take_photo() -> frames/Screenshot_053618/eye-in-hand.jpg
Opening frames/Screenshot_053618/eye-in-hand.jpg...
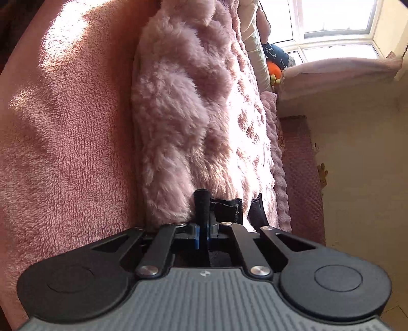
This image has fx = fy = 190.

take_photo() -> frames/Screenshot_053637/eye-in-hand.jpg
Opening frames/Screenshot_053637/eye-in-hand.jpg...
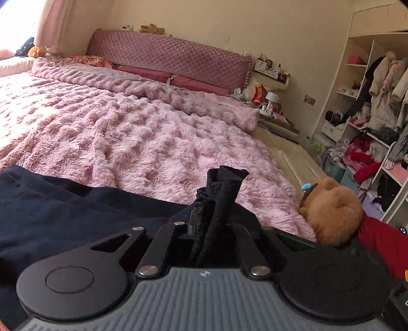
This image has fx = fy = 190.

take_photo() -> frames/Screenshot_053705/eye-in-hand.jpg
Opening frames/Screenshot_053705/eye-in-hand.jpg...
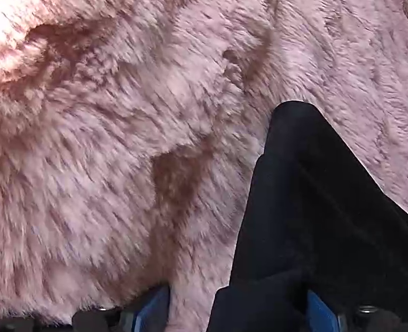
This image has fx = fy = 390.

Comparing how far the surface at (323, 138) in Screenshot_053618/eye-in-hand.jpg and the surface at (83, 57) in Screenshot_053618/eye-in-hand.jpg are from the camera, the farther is the surface at (323, 138) in Screenshot_053618/eye-in-hand.jpg.
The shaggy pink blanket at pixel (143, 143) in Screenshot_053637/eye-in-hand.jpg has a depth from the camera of 17.2 in.
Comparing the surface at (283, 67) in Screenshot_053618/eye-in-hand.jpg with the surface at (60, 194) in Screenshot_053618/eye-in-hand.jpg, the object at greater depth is the surface at (283, 67) in Screenshot_053618/eye-in-hand.jpg.
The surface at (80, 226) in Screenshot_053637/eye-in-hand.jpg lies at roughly 7.4 in from the camera.
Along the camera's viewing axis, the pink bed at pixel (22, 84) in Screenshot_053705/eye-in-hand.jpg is 4.3 in out.
